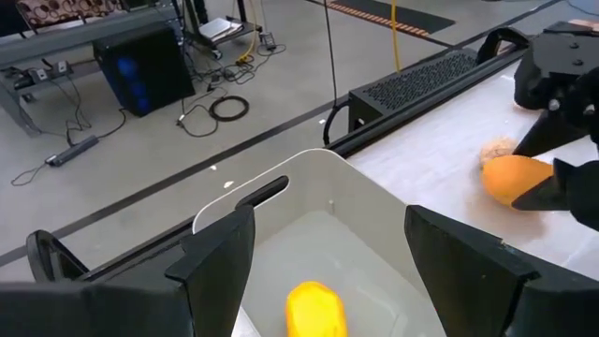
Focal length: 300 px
the surface at <447, 70> camera range (cm): 111
viewer distance to the surface at <92, 91> (cm): 251
camera-to-surface at <27, 178> distance (cm): 179
the surface at <472, 316> range from camera (cm): 7
the surface at <447, 70> ↔ the surface at <472, 316> distance (cm): 122
d(the surface at <27, 178>, the surface at <510, 270>) (cm): 240
farther from camera (the surface at <365, 239> vs the surface at <510, 270>): surface at <365, 239>
